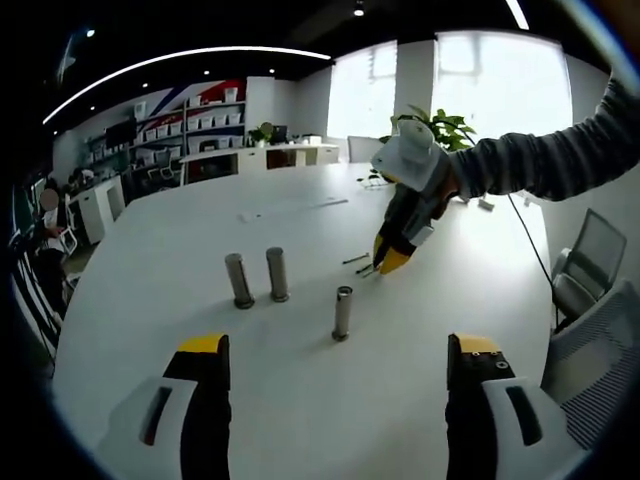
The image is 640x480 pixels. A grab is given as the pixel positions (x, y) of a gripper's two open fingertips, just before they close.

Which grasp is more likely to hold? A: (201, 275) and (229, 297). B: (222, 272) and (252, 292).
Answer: B

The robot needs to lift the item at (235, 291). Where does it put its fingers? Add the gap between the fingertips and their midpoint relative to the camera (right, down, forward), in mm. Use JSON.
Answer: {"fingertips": [[221, 285], [256, 276]], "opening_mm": 42, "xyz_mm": [-106, 41, 218]}

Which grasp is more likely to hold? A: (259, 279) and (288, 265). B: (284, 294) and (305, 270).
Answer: A

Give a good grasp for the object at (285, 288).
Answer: [[259, 276], [295, 272]]

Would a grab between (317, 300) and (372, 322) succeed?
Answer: Yes

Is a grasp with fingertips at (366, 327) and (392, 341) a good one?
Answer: No

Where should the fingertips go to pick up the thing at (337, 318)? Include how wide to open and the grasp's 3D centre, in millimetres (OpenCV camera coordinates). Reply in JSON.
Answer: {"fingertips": [[320, 311], [363, 318]], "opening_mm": 40, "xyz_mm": [8, 66, 190]}

